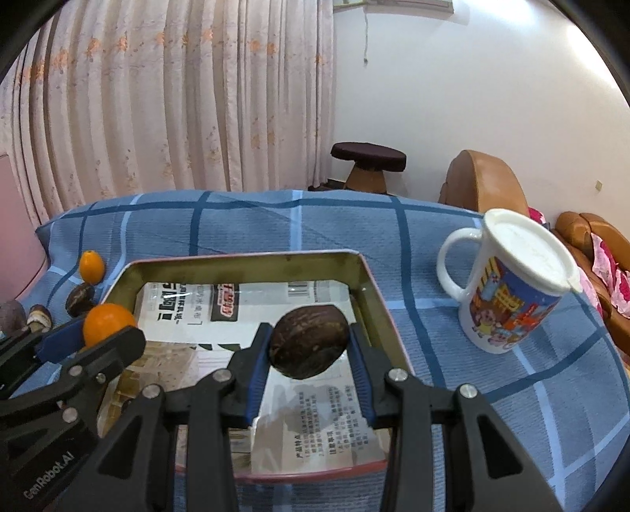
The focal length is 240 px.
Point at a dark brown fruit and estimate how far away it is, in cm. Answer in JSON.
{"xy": [309, 342], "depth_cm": 9.7}
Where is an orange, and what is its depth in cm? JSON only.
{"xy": [108, 322], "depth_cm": 9.3}
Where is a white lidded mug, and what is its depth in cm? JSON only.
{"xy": [508, 292], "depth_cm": 12.2}
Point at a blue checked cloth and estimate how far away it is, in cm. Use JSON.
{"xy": [252, 221], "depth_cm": 22.7}
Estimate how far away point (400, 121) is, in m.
1.83
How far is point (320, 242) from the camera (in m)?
0.22
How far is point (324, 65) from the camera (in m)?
1.59
